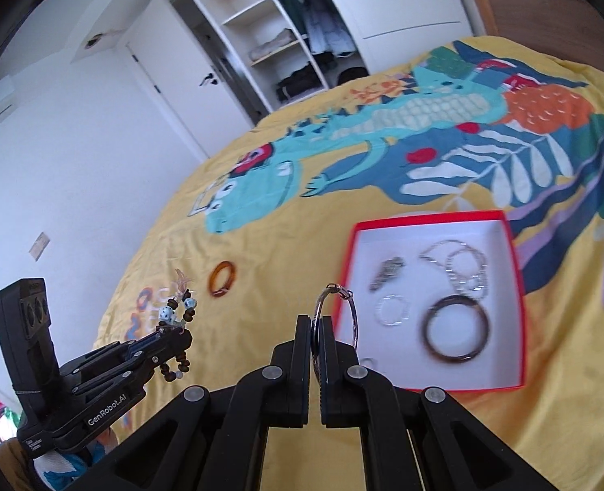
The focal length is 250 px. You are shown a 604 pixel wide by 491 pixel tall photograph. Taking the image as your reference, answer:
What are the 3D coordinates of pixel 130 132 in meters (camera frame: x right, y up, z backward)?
(-1.500, 0.998, -1.644)

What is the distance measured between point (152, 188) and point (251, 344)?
6.647 ft

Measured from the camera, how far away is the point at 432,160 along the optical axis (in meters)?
0.390

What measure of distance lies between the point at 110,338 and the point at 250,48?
5.931 feet

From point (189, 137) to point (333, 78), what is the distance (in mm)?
1530

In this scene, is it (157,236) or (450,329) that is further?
(157,236)

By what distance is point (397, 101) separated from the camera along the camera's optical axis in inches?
24.60

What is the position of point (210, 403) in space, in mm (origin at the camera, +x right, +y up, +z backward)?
(-28, -46, -60)

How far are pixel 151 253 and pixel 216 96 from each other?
1.464 m

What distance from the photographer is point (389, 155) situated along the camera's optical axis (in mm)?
460

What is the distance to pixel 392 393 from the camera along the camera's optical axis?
60mm

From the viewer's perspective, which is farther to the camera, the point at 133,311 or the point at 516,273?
the point at 133,311

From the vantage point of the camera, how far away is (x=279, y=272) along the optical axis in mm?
408

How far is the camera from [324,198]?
466 millimetres

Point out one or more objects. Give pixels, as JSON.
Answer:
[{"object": "thin metal hoop bangle", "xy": [337, 307]}]

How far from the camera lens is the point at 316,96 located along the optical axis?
102.5 cm

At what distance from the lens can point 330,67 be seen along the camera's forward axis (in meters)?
1.309

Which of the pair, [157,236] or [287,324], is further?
[157,236]
